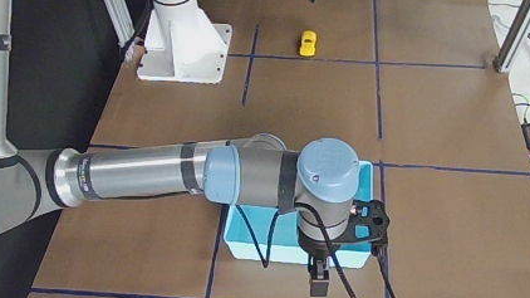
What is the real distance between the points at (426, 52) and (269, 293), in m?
0.940
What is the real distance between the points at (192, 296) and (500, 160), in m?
0.866
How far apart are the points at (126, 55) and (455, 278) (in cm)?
116.3
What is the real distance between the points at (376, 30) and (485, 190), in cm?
67.4
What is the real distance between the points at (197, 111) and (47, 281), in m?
0.586
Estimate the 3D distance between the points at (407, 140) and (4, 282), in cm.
107.7
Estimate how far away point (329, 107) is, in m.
1.355
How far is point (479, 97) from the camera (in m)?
1.384
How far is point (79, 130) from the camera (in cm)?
142.2
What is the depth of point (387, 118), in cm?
133.4
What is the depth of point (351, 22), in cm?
158.6
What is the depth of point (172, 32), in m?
1.347
